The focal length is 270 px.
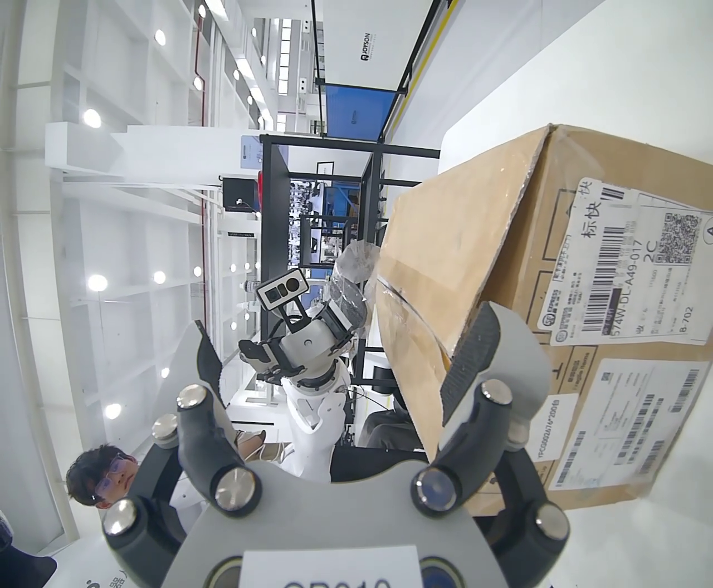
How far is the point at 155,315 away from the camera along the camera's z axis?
4.359m

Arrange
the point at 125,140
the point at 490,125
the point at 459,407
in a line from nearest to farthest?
the point at 459,407
the point at 490,125
the point at 125,140

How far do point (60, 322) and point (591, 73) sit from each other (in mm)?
4603

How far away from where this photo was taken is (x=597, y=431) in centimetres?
16.1

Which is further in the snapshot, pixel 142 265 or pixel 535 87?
pixel 142 265

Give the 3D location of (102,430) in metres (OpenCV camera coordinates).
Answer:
(-3.364, 1.852, 3.504)

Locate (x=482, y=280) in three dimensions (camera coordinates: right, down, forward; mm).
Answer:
(71, -7, 146)

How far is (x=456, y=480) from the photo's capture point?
60 millimetres

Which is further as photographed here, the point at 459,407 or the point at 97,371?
the point at 97,371

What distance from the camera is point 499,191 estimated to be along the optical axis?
0.463 ft

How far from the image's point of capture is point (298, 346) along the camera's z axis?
0.965 feet

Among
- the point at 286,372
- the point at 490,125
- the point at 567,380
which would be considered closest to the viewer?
the point at 567,380

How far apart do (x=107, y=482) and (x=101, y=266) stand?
397.7cm

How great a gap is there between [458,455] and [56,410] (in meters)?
4.843

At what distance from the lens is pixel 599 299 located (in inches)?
5.35

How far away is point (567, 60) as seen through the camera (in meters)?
0.274

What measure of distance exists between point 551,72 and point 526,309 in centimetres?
36.5

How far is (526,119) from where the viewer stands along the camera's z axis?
0.356 metres

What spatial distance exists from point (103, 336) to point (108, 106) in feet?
10.257

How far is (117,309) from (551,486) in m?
5.037

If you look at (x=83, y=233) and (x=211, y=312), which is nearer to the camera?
(x=83, y=233)

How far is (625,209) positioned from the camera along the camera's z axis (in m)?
0.122

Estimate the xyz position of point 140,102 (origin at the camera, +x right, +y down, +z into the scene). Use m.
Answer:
(-3.084, -2.827, 3.696)
